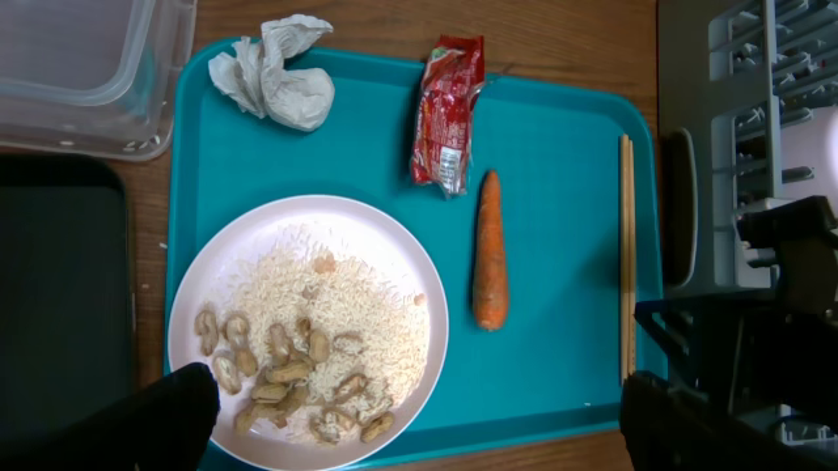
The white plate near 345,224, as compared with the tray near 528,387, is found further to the left in the image.
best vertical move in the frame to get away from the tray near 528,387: up
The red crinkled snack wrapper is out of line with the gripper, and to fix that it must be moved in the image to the left.
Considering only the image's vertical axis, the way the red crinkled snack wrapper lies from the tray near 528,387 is up.
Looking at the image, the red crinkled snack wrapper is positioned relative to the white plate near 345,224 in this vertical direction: up.
